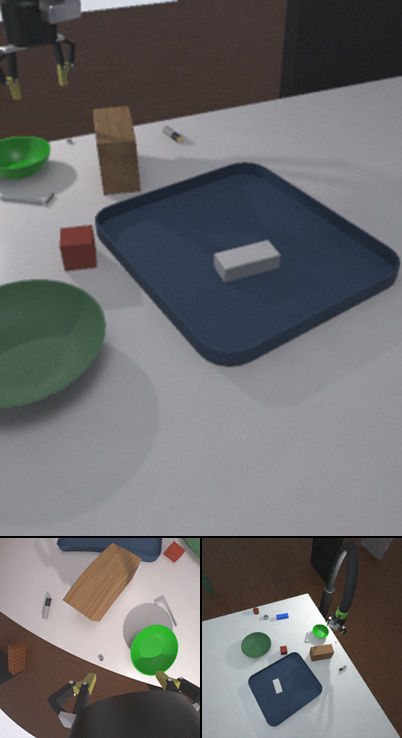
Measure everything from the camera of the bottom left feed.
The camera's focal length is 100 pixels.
whats the distance to the battery at pixel (46, 608) from the gripper fingers
In centimeters, please. Round it. Tell me briefly. Distance from the fingertips to the battery at pixel (46, 608): 22cm.
whats the distance to the block at pixel (103, 582) from the gripper fingers
In centimeters, please. Round it. Tell me briefly. Distance from the fingertips to the block at pixel (103, 582): 13cm.
whats the distance to the bowl at pixel (154, 650) from the gripper fingers
In centimeters, please. Round it. Tell me briefly. Distance from the fingertips to the bowl at pixel (154, 650): 13cm.
whats the distance to the nut at pixel (100, 660) from the gripper fingers
In centimeters, please. Round it. Tell me briefly. Distance from the fingertips to the nut at pixel (100, 660): 11cm.
whats the distance to the hex key at pixel (168, 608) from the gripper fingers
In centimeters, please. Round it. Reply in plain English. Distance from the fingertips to the hex key at pixel (168, 608): 18cm.
